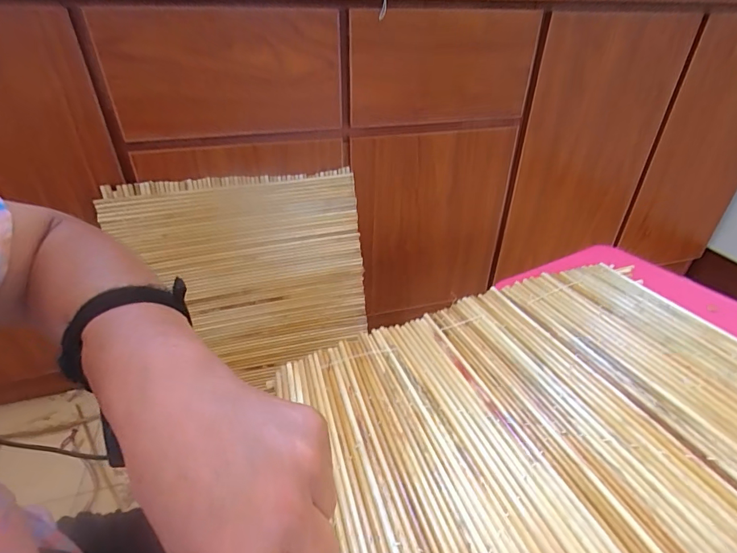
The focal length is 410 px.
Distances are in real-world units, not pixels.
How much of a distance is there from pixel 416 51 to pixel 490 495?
0.691 m

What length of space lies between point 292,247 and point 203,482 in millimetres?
649

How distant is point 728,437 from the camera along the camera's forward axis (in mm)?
298

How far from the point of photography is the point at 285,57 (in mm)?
652

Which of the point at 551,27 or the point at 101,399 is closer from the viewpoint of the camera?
the point at 101,399

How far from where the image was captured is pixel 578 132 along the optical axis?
3.501ft

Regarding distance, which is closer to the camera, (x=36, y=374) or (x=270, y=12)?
(x=270, y=12)

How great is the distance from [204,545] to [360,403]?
23.4 centimetres

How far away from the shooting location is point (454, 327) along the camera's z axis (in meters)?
0.469

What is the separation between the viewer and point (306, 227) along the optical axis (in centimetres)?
79.6

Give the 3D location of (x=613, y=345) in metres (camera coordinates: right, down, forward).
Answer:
(0.241, 0.068, 0.400)

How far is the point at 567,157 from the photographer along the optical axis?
1107 mm

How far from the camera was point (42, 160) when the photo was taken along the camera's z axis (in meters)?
0.640

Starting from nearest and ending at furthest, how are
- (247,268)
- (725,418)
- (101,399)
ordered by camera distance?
(101,399) < (725,418) < (247,268)

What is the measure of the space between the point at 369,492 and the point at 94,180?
666 mm

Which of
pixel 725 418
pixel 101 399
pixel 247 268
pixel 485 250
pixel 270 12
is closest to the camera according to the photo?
pixel 101 399

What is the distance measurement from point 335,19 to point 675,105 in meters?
0.920

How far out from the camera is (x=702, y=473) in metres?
0.279

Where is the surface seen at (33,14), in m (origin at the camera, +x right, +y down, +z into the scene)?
(-0.462, -0.362, 0.561)

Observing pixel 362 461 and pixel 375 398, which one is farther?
pixel 375 398

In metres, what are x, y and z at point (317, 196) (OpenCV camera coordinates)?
(-0.100, -0.155, 0.787)

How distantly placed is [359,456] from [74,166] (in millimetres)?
656

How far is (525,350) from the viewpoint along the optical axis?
16.31 inches
